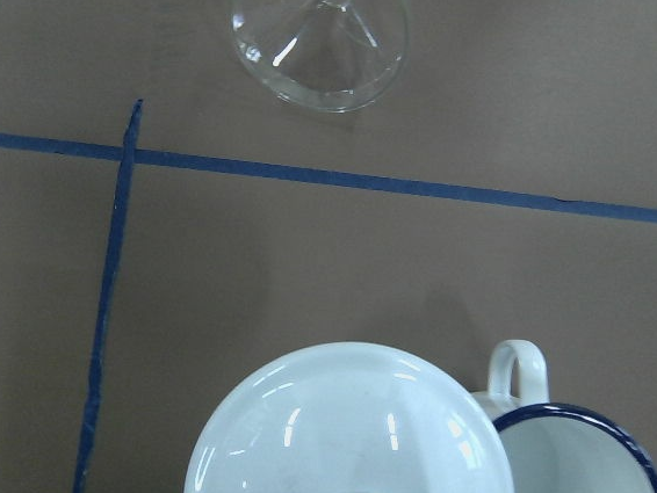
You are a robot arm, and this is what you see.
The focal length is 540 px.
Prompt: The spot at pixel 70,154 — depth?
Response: Approximately 0.367 metres.

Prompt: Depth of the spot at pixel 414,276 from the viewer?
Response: 0.369 metres or so.

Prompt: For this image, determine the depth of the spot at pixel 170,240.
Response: Somewhere near 0.363 metres.

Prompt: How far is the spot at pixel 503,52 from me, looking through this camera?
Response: The spot at pixel 503,52 sits about 0.393 metres away.

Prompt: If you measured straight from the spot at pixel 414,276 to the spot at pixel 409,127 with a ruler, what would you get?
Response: Roughly 0.106 metres in a straight line.

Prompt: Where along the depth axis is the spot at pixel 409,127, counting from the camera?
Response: That's 0.382 metres.

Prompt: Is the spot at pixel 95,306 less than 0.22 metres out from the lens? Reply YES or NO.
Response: NO

